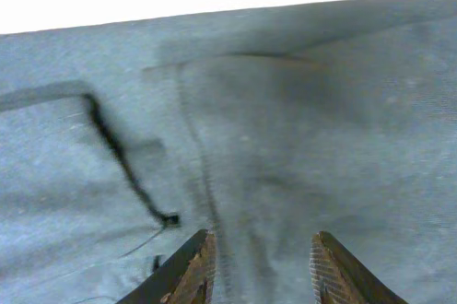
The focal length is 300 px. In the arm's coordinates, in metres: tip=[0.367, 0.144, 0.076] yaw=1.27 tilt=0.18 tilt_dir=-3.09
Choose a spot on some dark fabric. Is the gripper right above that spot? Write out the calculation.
Dark fabric: at (286, 122)
Where the gripper would land: (271, 160)
Gap right in the picture: about 0.008 m
Gap up in the picture: about 0.022 m
Picture right, in the arm's axes = (cos(yaw), sin(yaw)) = (cos(1.27), sin(1.27)) = (0.296, 0.955)
Picture up, in the arm's axes = (-sin(yaw), cos(yaw)) = (-0.955, 0.296)
Move = gap right * picture right + gap up * picture up = 0.008 * (0.296, 0.955) + 0.022 * (-0.955, 0.296) = (-0.019, 0.014) m
Goal = tip + move = (0.367, 0.144) + (-0.019, 0.014) = (0.348, 0.158) m
Length of the move = sqrt((-0.019)^2 + 0.014^2) = 0.024 m
Lined up (within 0.02 m)? 0.024 >= 0.02, so no
